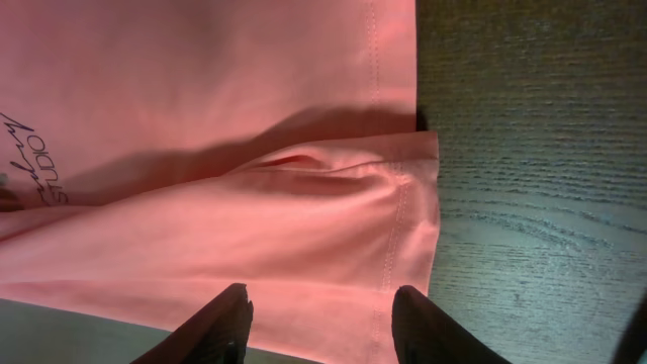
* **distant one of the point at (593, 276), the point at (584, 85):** the point at (593, 276)
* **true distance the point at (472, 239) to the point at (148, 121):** 17 centimeters
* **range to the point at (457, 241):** 16 centimeters
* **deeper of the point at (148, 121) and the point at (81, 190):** the point at (81, 190)
